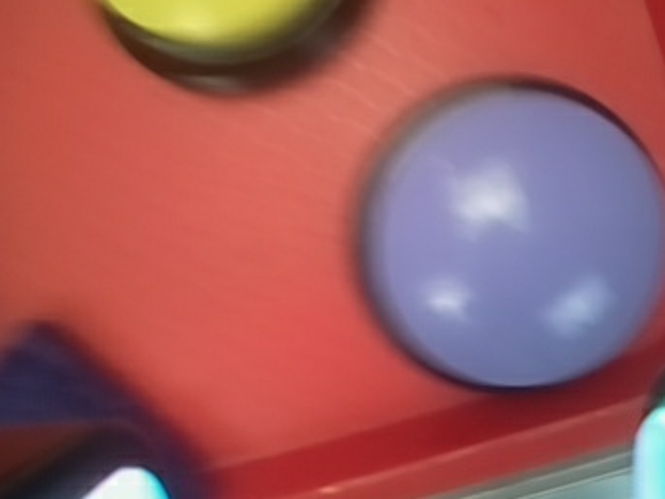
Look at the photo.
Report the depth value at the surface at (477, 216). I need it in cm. 14.7
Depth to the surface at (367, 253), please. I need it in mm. 159
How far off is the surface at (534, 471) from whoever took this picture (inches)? 7.2
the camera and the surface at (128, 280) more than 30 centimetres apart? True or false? False.
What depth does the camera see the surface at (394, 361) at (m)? 0.189
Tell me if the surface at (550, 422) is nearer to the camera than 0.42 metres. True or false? True.
